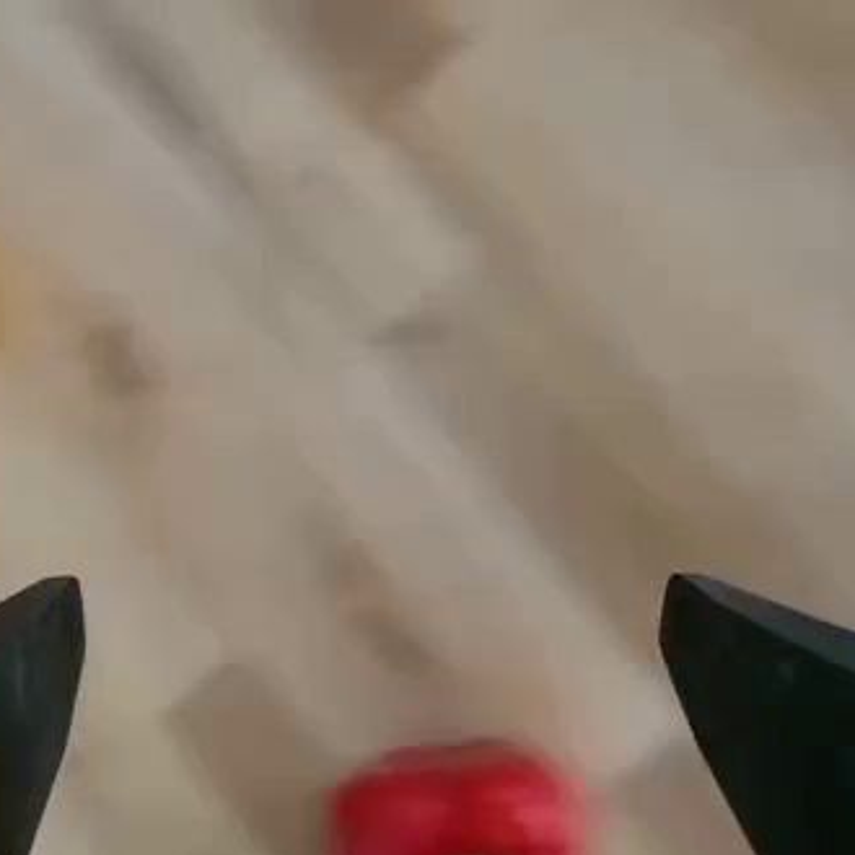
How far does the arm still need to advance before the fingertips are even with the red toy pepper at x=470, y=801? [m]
About 0.057 m
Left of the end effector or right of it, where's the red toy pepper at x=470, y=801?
Right
